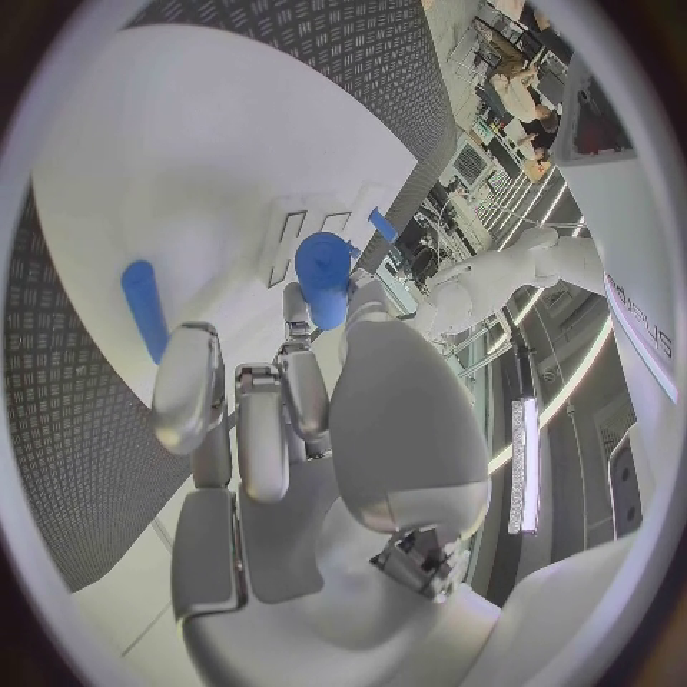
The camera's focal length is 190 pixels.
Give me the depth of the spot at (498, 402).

approx. 1.83 m

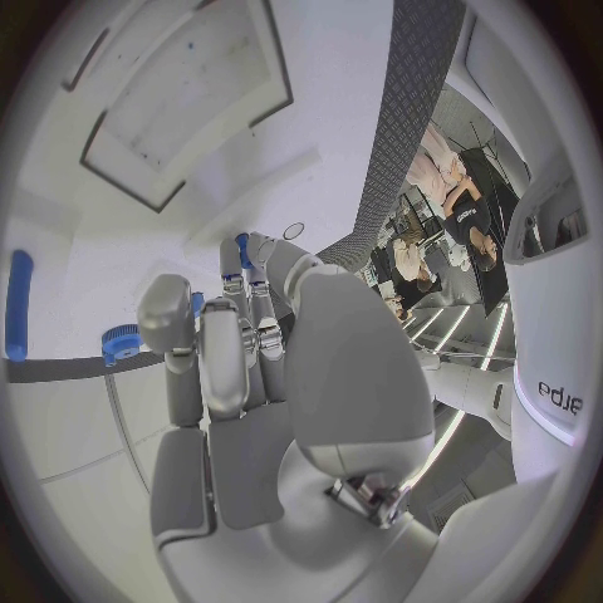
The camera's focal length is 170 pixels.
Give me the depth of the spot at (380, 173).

approx. 0.15 m

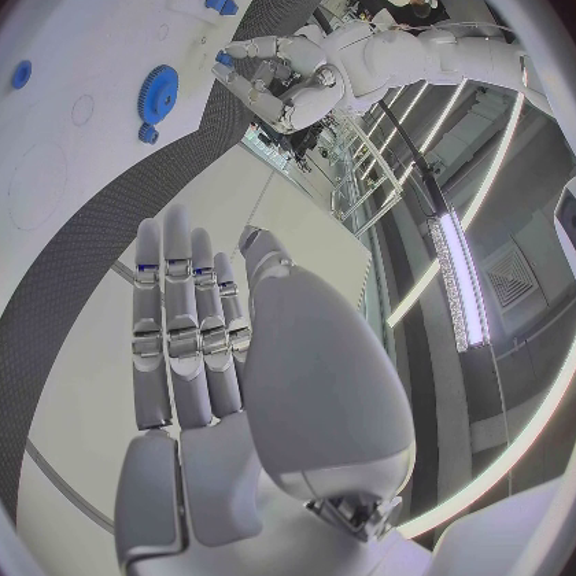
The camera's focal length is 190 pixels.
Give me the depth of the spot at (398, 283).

approx. 2.15 m

